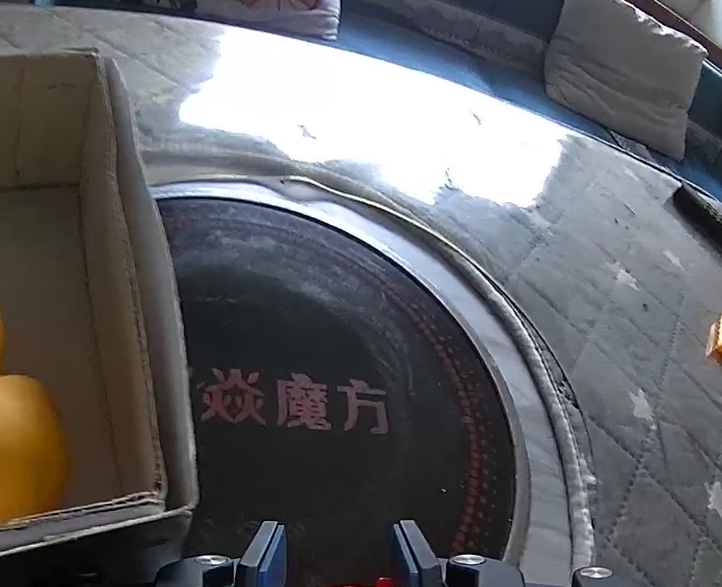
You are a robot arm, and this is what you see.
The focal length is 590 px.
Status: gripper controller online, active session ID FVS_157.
<question>Can you tell how far the spot at (704,335) is from the camera? Tell me briefly.</question>
<answer>About 37.7 centimeters from the camera.</answer>
<question>am i right that the cardboard box at pixel (131,315) is further from camera than the black round hotplate at pixel (335,378)</question>
<answer>no</answer>
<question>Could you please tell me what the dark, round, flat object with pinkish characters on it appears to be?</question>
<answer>It appears to be a round glass-topped cooking plate set into the table.</answer>
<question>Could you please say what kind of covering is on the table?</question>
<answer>A grey quilted-pattern cover with stars</answer>
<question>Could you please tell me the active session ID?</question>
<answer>The active session ID is FVS_157.</answer>
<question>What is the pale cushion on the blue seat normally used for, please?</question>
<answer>It is normally used for resting or leaning against comfortably while sitting.</answer>
